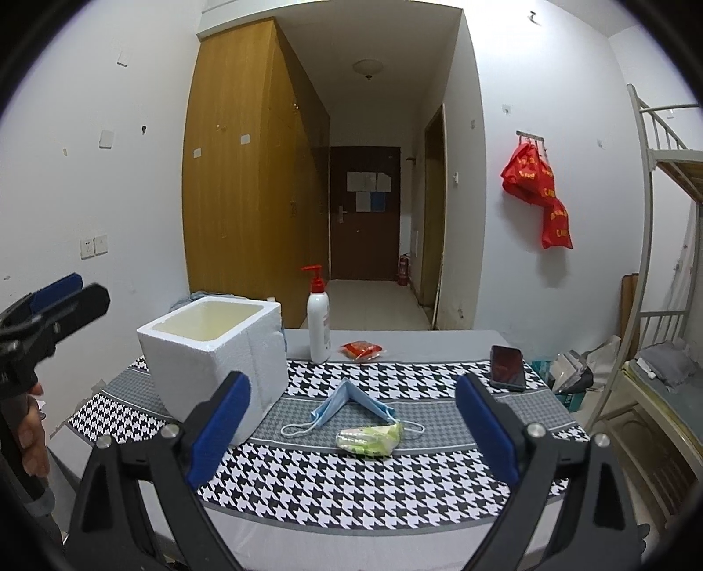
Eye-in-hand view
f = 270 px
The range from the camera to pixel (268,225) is 1.619 m.
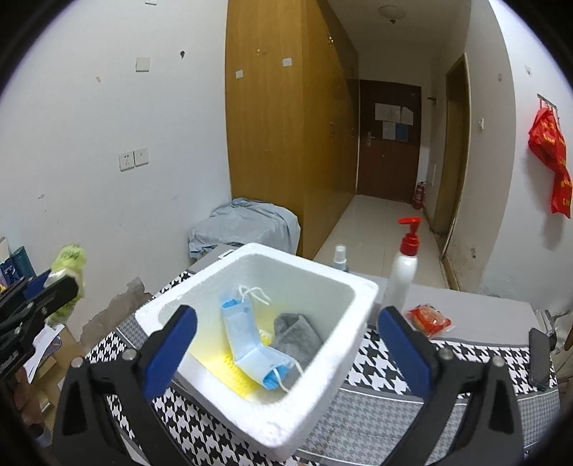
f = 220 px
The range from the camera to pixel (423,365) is 0.061 m.
